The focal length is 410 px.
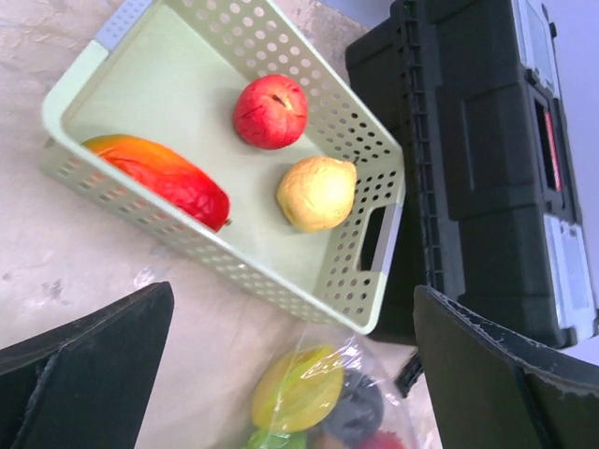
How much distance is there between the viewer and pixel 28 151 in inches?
10.75

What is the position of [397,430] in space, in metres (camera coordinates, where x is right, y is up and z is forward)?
(0.109, -0.229, 0.442)

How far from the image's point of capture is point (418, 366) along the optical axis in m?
0.524

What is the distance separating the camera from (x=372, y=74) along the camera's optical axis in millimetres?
499

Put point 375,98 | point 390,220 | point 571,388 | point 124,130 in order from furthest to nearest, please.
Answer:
point 375,98 → point 390,220 → point 124,130 → point 571,388

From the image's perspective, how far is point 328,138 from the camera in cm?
45.0

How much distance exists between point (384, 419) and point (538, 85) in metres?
0.390

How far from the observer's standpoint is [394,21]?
18.14 inches

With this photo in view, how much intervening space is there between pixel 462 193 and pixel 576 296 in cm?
15.0

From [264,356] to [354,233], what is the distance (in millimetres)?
158

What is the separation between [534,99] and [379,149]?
0.162m

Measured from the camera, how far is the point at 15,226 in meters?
0.262

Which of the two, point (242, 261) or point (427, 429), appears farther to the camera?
point (427, 429)

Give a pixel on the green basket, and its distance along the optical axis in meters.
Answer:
(322,94), 0.399 meters

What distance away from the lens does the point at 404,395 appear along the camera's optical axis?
0.497 meters

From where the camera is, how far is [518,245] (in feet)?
1.175

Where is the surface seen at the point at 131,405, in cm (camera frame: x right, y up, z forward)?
(-4.8, -5.2, 11.5)

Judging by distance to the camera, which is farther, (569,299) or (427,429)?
(427,429)
